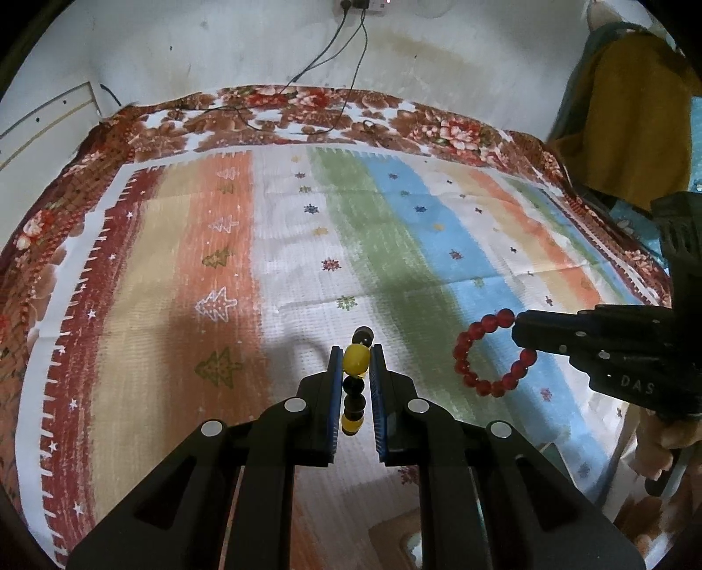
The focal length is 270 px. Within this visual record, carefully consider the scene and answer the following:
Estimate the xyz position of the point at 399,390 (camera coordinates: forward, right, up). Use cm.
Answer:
(8.4, 1.5, -3.3)

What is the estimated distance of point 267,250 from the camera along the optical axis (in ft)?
1.01

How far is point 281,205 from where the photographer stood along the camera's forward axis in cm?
37.1

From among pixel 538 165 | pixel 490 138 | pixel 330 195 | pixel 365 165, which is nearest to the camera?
pixel 330 195

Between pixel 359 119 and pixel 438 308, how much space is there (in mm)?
683

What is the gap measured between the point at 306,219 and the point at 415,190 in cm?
24.5

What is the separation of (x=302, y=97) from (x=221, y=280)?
767 mm

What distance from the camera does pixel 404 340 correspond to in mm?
264

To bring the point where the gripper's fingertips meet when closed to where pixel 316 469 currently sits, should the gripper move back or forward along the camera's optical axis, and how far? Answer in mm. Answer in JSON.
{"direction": "forward", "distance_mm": 34}

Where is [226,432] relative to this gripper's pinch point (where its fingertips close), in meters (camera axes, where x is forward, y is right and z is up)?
(-0.070, -0.035, -0.004)

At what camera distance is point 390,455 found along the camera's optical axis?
0.06 m

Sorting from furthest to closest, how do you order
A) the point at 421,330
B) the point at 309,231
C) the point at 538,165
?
the point at 538,165 → the point at 309,231 → the point at 421,330

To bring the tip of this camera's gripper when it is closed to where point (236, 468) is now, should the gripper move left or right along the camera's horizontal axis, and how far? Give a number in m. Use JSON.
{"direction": "left", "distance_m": 0.033}

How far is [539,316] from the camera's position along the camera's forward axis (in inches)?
5.82

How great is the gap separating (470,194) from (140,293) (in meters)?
0.63

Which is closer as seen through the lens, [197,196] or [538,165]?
[197,196]

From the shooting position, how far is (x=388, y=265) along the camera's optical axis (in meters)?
0.33

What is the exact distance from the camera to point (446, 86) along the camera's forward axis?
806mm

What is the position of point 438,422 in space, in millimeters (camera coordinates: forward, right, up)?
(66, 23, -37)

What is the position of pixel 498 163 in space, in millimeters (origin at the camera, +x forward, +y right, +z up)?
(816, 528, 467)

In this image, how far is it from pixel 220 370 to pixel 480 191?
63.5 centimetres

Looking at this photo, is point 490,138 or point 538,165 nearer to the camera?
point 490,138

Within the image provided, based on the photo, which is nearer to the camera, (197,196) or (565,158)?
(197,196)

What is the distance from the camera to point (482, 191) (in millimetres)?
579

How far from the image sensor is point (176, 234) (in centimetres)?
29.3

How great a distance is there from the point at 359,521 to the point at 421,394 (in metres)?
0.12

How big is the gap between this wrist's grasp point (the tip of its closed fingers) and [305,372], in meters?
0.11
